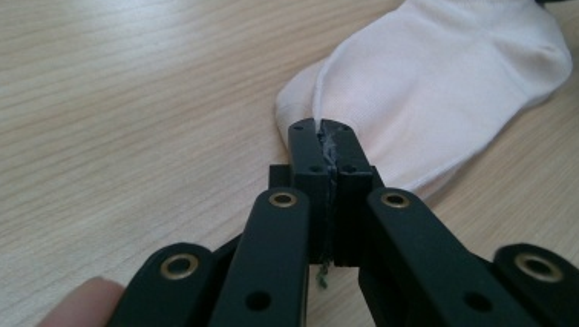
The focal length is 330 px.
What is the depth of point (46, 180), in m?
0.114
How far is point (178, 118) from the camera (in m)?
0.137
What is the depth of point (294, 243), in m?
0.061
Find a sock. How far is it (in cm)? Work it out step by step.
Pixel: (460, 60)
Edges: (384, 17), (480, 150)
Size in pixels = √((480 - 384)² + (150 - 17)²) = 164 px
True size ≈ 8.5 cm
Distance = focal length · true size / size in pixels = 330 · 8.5 / 164 = 17.1 cm
